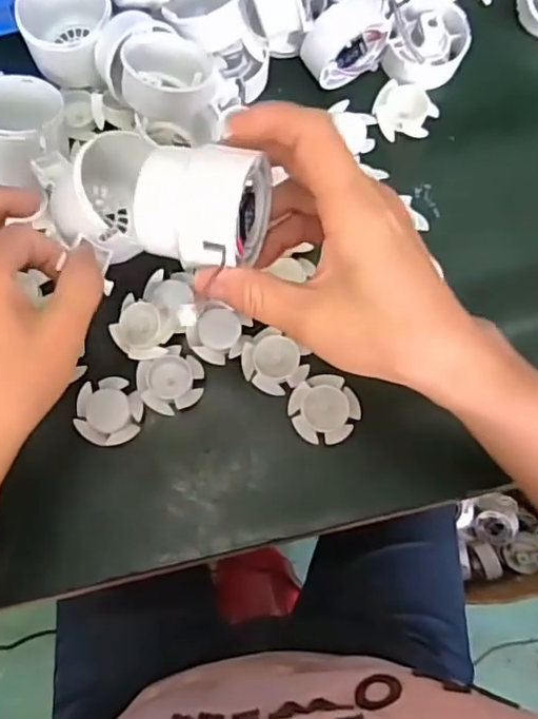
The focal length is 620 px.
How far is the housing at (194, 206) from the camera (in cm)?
27.4
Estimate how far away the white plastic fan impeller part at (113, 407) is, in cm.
37.5
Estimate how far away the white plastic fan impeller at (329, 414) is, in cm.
37.1
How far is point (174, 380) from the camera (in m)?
0.378
